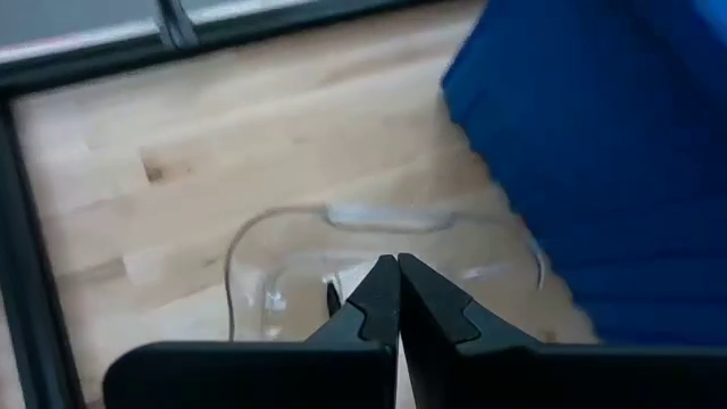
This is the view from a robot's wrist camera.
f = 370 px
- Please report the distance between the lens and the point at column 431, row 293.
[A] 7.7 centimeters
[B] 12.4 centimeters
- A
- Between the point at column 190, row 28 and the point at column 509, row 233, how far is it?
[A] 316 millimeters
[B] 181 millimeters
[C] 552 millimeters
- A
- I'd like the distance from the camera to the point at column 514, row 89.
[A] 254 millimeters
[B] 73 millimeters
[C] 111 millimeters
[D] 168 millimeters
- A
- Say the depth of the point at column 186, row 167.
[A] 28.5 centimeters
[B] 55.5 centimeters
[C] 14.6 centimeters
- A
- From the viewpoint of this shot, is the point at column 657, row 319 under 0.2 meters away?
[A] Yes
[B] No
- B
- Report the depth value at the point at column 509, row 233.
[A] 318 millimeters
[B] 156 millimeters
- A
